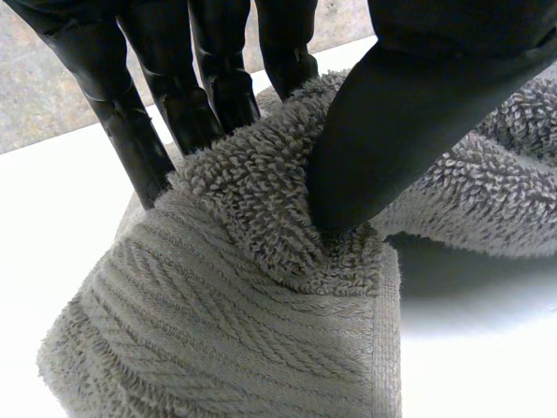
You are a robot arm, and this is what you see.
Where along the depth axis is pixel (7, 56), counting from the camera? A rough figure will do. Write numbers in words.
Answer: Fifty-three centimetres.
Where along the depth axis is pixel (10, 295), counting from the camera? A rough figure will do. Write numbers in words.
Answer: Twenty-two centimetres.
Where along the depth axis is pixel (25, 251), counting from the camera? A rough figure will do. Write numbers in words.
Answer: Twenty-six centimetres.
Where along the depth axis is pixel (21, 122), counting from the camera? A rough figure will do. Write numbers in words.
Answer: Fifty-six centimetres.
Where along the depth axis is pixel (48, 268), counting from the camera? A rough figure will do. Write numbers in words.
Answer: Twenty-four centimetres.
Where along the depth axis is pixel (21, 253), counting from the camera? A rough figure will do. Write numbers in words.
Answer: Twenty-six centimetres.
Please report the distance between the lens and pixel (23, 119). A rough figure will do. Write numbers in words.
Answer: Fifty-six centimetres.
For the log: distance between pixel (48, 268) and pixel (21, 253)? A rough figure will do. Write numbers in words.
Answer: Four centimetres.
